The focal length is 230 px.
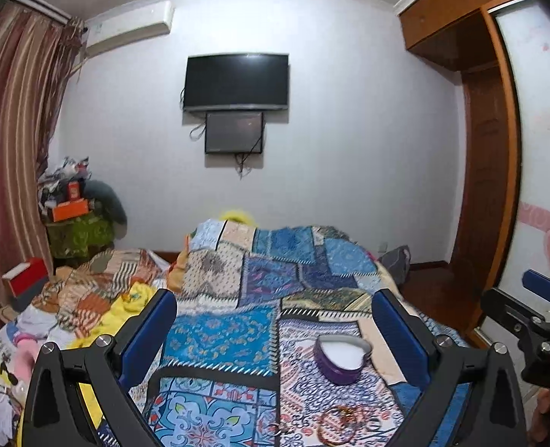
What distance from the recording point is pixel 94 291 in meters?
0.73

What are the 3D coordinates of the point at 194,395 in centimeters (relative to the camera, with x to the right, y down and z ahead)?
(-11.3, 24.2, 24.8)

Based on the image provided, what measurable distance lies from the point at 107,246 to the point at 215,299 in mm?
1514

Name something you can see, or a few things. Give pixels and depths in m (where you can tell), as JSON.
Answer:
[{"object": "purple heart-shaped box", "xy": [342, 359], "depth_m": 0.323}, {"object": "yellow cloth", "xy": [119, 314], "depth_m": 0.530}, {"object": "TV", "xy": [235, 81], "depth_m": 1.389}, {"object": "curtain", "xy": [3, 150]}, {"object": "patchwork quilt", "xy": [235, 333], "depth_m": 0.414}]

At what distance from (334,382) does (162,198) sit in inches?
66.63

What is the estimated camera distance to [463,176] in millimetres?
1683

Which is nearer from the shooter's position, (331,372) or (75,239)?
(331,372)

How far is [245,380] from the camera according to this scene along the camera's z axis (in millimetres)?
293

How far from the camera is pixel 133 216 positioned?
1.64m

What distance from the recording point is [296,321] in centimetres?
44.3

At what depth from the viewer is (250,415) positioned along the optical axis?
23.9 centimetres

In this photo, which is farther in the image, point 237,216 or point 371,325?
point 237,216

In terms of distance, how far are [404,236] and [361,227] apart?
478mm

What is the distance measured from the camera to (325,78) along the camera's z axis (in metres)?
1.48

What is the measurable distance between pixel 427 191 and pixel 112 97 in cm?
284.6

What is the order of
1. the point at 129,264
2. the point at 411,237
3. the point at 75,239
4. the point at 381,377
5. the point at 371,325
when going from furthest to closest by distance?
the point at 411,237
the point at 75,239
the point at 129,264
the point at 371,325
the point at 381,377

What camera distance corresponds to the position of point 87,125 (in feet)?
4.60

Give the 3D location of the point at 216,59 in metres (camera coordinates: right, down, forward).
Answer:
(-0.414, -1.169, 1.331)
